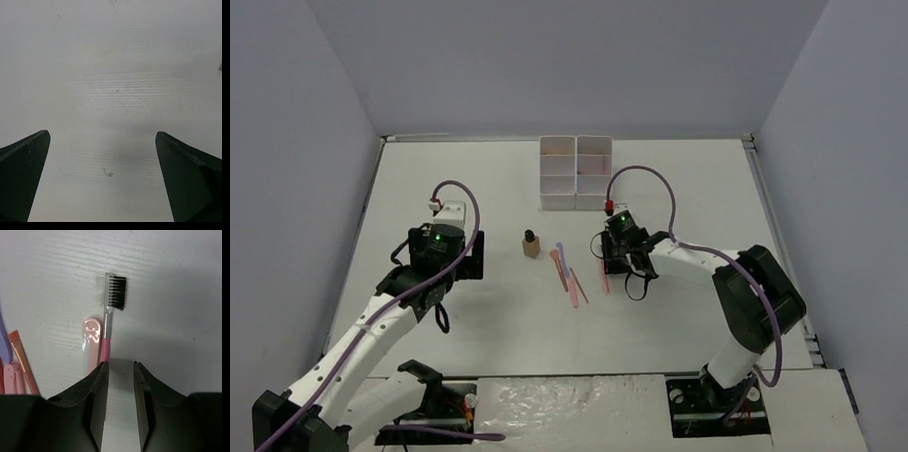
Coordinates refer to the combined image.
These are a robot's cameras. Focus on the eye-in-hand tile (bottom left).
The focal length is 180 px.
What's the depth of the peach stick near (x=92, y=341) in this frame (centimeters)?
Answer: 15.2
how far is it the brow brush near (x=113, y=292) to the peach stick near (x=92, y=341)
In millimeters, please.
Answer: 43
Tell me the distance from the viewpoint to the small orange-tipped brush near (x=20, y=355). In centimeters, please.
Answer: 16.7
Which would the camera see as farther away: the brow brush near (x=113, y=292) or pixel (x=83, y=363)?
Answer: pixel (x=83, y=363)
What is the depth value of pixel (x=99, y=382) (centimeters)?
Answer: 9.9
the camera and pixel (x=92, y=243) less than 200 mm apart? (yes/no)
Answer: Yes
